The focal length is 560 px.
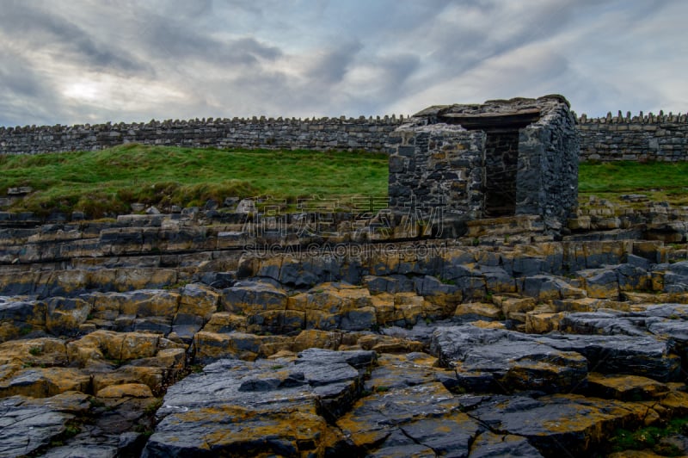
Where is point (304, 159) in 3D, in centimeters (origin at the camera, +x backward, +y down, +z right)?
(-3019, -376, -212)

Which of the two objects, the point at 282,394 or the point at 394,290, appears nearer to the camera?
the point at 282,394

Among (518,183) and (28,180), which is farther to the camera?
(28,180)

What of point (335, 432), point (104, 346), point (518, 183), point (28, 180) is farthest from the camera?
point (28, 180)

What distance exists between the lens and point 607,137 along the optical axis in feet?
96.3

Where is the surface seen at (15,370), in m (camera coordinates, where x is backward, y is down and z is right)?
(-9.32, 2.37, -5.50)

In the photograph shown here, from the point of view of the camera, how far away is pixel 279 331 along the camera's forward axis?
11.5 m

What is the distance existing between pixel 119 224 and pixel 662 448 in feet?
52.9

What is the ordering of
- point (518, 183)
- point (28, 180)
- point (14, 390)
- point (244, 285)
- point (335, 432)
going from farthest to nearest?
point (28, 180) > point (518, 183) > point (244, 285) > point (14, 390) > point (335, 432)

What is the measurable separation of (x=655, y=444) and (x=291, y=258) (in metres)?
8.61

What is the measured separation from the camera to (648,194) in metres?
21.1

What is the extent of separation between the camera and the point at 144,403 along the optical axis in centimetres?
870

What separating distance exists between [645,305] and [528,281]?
2517 millimetres

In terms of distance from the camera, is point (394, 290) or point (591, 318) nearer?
point (591, 318)

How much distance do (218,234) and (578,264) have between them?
973 centimetres

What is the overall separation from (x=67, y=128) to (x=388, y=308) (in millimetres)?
31987

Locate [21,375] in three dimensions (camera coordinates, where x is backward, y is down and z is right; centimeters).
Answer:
(-902, 238, -522)

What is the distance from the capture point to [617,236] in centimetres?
1471

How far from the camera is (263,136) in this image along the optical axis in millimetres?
33406

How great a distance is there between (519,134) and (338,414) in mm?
10831

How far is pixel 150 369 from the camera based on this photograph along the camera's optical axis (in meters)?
9.62

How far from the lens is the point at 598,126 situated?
29656 millimetres

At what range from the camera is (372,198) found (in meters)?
19.2
